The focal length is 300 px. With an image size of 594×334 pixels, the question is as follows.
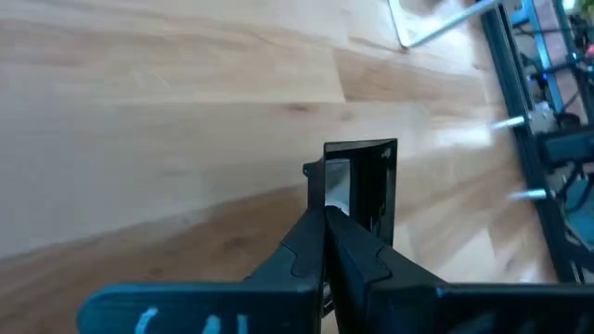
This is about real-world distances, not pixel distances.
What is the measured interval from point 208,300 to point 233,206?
101mm

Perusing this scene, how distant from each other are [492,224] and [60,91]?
37.9 centimetres

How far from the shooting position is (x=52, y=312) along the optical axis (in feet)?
0.294

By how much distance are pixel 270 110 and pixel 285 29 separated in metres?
0.057

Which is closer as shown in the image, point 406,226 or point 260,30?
point 260,30

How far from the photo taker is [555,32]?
3.968 feet

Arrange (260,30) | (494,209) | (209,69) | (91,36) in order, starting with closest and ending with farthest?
(91,36) → (209,69) → (260,30) → (494,209)

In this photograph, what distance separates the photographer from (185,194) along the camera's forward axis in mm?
121

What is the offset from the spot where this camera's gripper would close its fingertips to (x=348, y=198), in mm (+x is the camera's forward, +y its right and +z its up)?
(27, 12, 6)

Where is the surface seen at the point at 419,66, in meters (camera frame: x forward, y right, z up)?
(0.289, 0.116, 0.100)

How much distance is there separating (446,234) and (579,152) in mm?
305

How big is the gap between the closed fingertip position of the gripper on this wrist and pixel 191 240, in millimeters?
54

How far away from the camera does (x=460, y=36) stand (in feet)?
1.268

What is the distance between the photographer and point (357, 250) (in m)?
0.071

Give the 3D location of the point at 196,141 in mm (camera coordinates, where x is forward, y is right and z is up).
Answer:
(129, -44, 12)

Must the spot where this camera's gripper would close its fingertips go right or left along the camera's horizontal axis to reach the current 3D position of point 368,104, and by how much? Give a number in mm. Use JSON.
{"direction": "right", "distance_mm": 40}

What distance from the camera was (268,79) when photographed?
162 millimetres

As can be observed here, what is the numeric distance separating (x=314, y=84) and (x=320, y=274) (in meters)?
0.143

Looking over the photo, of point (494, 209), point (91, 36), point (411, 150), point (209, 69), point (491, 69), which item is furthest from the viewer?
point (491, 69)

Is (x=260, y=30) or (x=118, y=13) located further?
(x=260, y=30)

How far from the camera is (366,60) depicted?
0.229 m

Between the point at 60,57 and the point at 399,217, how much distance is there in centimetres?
20.4

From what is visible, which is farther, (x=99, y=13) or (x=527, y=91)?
(x=527, y=91)

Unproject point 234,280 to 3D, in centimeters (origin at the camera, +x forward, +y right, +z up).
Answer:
(12.7, -2.7, -4.7)

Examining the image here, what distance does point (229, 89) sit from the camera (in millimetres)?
145

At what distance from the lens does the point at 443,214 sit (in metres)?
0.258

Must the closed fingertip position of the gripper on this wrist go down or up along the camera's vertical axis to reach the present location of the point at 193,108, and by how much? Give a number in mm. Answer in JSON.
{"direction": "up", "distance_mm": 46}
